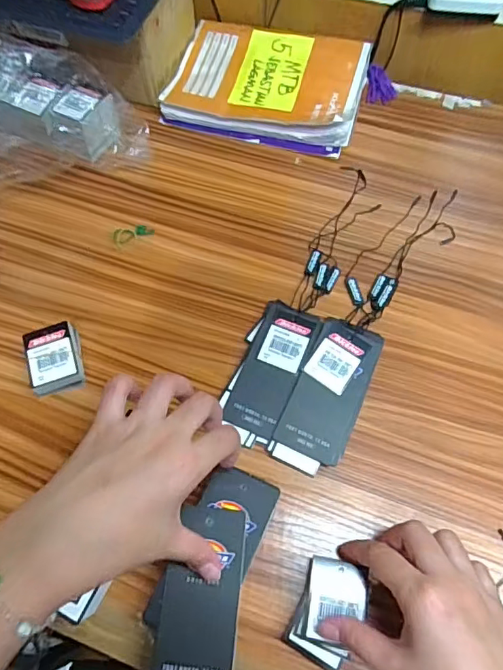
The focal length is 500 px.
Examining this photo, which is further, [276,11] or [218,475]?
[276,11]

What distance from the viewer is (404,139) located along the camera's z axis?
0.532 meters

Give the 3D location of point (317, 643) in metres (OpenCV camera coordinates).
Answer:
(0.042, 0.198, 0.322)

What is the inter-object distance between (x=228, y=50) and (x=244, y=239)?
246 mm

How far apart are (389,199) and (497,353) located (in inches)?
7.17

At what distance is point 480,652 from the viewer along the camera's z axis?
259mm

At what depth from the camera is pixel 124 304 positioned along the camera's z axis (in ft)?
1.524

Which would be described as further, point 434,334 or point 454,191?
point 454,191

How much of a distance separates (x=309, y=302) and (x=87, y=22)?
33.0 centimetres

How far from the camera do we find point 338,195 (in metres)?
0.501

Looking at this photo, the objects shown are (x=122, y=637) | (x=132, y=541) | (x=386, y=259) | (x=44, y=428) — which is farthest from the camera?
(x=386, y=259)

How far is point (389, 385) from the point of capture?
0.409 meters

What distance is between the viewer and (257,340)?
16.66 inches

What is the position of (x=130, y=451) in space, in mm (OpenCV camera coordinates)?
(-67, 65, 279)

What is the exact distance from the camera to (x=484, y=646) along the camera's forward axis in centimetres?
26.1

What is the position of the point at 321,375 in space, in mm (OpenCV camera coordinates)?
(56, 33, 405)

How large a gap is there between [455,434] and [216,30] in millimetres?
512

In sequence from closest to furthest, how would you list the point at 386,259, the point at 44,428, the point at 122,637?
the point at 122,637
the point at 44,428
the point at 386,259

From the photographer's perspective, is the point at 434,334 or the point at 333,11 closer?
the point at 434,334

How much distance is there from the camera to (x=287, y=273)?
463 millimetres

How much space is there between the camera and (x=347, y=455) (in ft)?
1.267

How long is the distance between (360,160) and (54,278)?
329mm

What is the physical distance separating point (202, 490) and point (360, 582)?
0.122 meters
